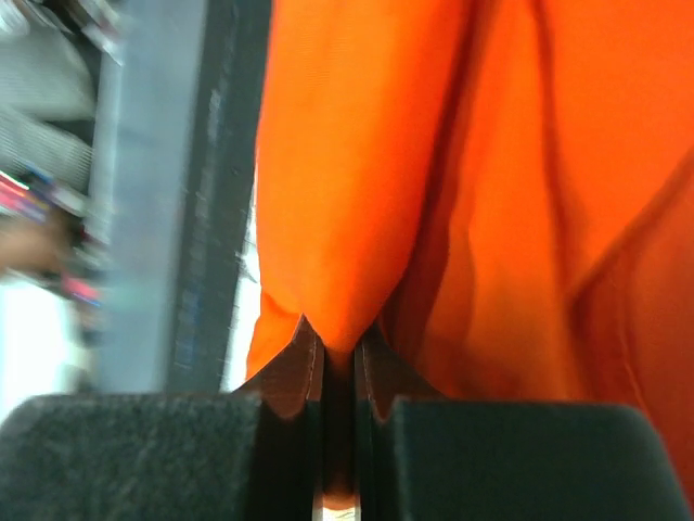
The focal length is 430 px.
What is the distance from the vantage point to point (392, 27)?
4.42 inches

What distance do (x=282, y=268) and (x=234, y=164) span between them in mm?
164

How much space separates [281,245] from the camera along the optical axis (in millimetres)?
128

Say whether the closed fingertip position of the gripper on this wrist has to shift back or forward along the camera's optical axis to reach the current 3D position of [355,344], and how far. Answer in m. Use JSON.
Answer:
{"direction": "back", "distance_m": 0.039}

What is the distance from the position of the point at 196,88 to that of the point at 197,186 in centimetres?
8.0

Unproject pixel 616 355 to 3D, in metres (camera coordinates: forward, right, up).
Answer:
(0.096, 0.061, -0.021)

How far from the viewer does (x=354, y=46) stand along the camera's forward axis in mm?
115

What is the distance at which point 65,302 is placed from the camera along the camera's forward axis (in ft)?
2.860

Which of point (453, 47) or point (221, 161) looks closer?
point (453, 47)

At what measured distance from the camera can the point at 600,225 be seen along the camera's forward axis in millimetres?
96

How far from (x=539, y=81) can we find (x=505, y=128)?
0.042 ft

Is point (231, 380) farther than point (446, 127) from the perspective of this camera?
Yes

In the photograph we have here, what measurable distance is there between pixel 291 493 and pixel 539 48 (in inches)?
4.33

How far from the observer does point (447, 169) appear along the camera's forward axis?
0.397ft

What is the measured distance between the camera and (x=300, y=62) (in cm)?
12.5

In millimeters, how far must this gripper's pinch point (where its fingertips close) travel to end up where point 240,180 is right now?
150

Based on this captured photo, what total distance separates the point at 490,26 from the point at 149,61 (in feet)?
1.573

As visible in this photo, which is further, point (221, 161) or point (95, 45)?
point (95, 45)

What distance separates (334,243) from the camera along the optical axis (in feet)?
0.374

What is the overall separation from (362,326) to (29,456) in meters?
0.092

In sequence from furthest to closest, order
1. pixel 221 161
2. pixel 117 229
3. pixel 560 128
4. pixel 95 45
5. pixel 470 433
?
1. pixel 95 45
2. pixel 117 229
3. pixel 221 161
4. pixel 560 128
5. pixel 470 433

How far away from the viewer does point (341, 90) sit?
0.117 m

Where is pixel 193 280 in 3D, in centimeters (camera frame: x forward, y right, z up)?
(32.6, -11.8, -1.2)

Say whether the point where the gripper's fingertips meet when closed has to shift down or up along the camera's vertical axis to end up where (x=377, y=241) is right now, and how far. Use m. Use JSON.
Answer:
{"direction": "up", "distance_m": 0.025}

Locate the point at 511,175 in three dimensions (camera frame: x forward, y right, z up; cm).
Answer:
(10.8, 4.2, 2.3)

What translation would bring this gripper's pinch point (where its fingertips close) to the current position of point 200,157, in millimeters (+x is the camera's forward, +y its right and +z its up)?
(173, -110, 100)

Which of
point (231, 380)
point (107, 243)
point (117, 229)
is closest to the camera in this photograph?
point (231, 380)
